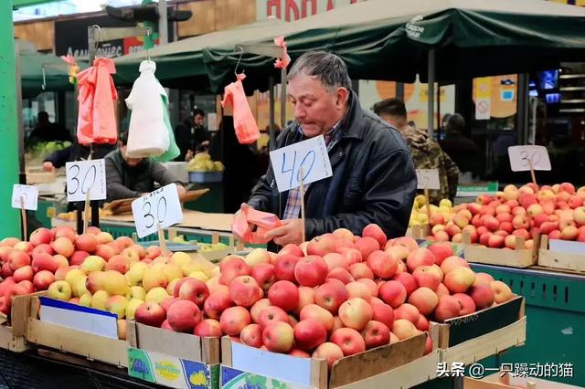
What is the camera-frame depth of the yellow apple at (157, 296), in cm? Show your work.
Opposite edges: (145, 295), (169, 295)
Physical span parallel to the image plane ≈ 8.3 cm
Span in the image = 169 − 145 = 24 px
Focal length ≈ 710 px
Distance from the camera = focal length × physical span ÷ span in the image = 710 × 8.3 ÷ 24 = 245.5 cm
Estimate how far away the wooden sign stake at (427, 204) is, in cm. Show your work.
Opposite edges: (426, 188), (429, 224)
Physical span parallel to the image plane ≈ 24.9 cm
Span in the image = √((429 − 426)² + (224 − 188)²) = 36 px
Distance from the camera = focal length × physical span ÷ span in the image = 710 × 24.9 ÷ 36 = 491.1 cm
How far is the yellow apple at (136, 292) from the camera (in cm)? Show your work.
Opposite edges: (129, 293), (146, 293)
Physical span parallel to the image plane ≈ 6.2 cm
Span in the image = 146 − 129 = 17 px
Distance from the camera = focal length × physical span ÷ span in the image = 710 × 6.2 ÷ 17 = 258.9 cm
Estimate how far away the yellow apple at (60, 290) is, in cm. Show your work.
Opposite edges: (46, 292), (72, 292)
Physical span parallel to the image plane ≈ 9.8 cm
Span in the image = 72 − 46 = 26 px
Distance from the camera = focal length × physical span ÷ span in the image = 710 × 9.8 ÷ 26 = 267.6 cm
